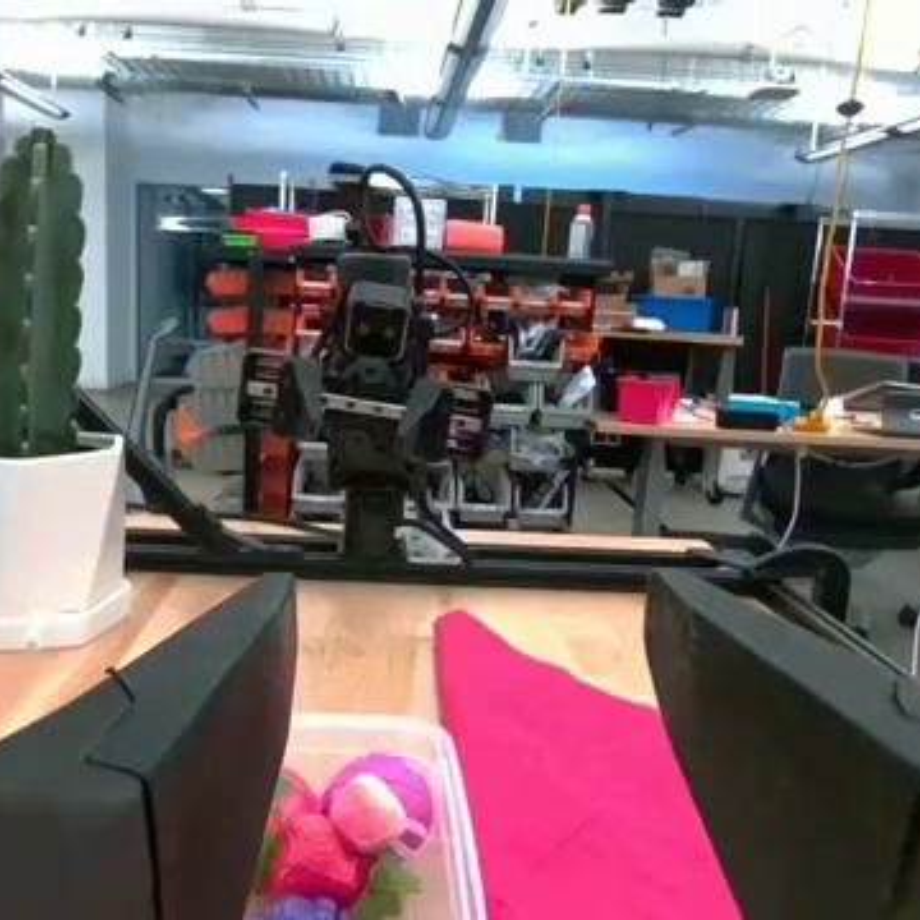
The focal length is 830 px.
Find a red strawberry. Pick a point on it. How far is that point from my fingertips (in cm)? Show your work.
Where the fingertips would meet: at (470, 606), depth ≈ 10.9 cm
Red strawberry: at (320, 870), depth ≈ 31.5 cm
Forward = object depth − fingertip depth = 31.5 − 10.9 = 20.6 cm
Right of the fingertips ≈ -3.7 cm
Down from the fingertips ≈ 13.7 cm
Total distance = √(forward² + right² + down²) = √(20.6² + (-3.7)² + 13.7²) = 25.0 cm
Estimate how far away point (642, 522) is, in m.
2.748
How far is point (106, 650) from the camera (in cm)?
59.1
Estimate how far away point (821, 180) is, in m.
5.213
